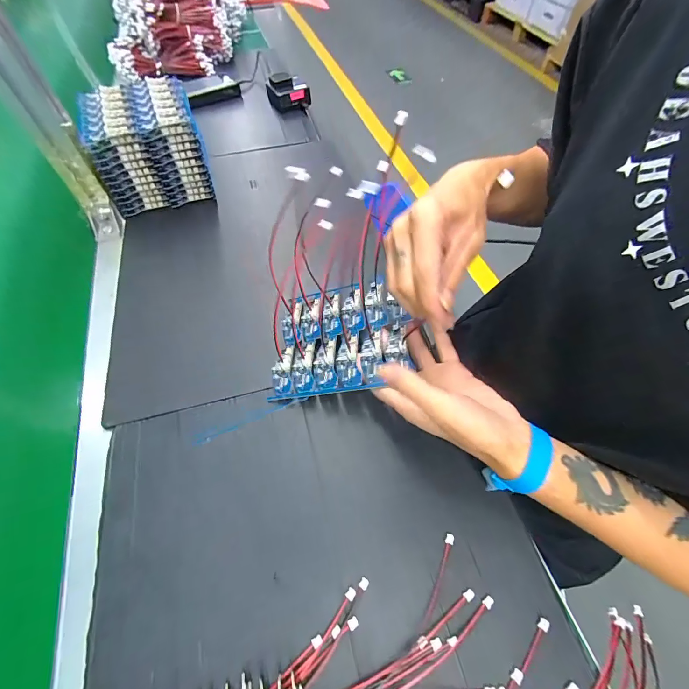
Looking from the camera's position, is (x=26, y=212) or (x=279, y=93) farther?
(x=26, y=212)

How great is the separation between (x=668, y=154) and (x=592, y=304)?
0.093 m

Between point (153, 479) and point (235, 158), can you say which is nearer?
point (153, 479)

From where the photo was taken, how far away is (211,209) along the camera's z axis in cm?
54.7

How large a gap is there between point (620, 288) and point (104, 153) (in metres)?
0.584

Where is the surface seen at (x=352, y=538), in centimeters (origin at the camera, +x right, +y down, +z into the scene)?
(0.7, 17.0, 29.8)

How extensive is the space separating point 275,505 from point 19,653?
67.8 cm

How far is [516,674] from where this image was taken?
24.6 cm

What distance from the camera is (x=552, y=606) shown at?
26.8cm

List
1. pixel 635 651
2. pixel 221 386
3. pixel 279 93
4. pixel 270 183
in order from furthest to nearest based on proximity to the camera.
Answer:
pixel 279 93 → pixel 270 183 → pixel 221 386 → pixel 635 651

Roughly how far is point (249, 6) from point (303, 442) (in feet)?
4.424

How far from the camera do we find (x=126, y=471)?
0.318m

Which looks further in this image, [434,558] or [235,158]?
[235,158]

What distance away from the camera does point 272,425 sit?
1.150 feet

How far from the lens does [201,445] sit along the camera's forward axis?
338mm

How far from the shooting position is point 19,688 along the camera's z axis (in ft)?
1.828

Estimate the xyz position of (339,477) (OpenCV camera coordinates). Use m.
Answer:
(-0.005, 0.129, 0.330)

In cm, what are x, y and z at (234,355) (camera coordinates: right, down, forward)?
(-15.8, 1.6, 49.0)

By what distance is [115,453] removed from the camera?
32.9 centimetres

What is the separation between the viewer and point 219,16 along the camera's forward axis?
2.613 feet

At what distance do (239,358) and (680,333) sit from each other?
1.490 feet

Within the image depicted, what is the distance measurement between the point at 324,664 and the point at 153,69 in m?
1.084

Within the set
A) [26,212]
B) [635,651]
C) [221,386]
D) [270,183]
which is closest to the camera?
[635,651]
